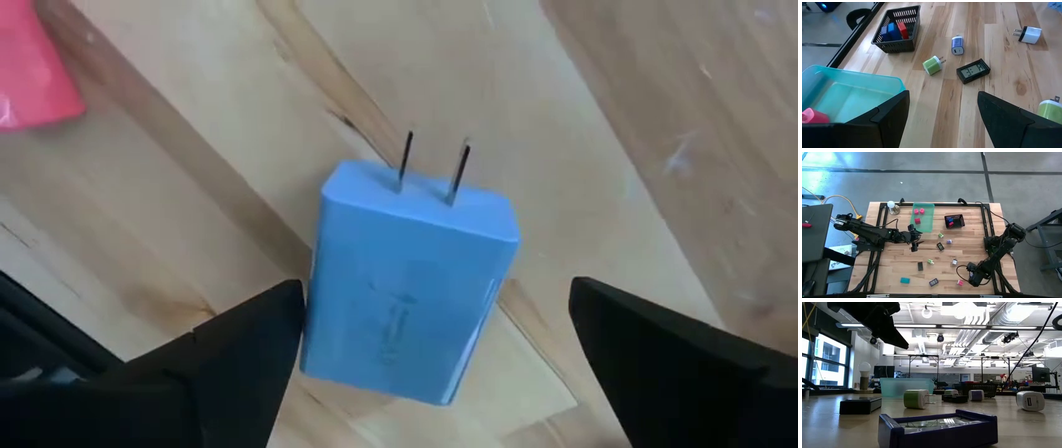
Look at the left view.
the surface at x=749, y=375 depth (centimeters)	5.9
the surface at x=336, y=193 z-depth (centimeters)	9.0
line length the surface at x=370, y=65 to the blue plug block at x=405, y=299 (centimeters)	5.9
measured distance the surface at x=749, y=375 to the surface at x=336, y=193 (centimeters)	7.9
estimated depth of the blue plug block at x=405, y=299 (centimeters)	9.5
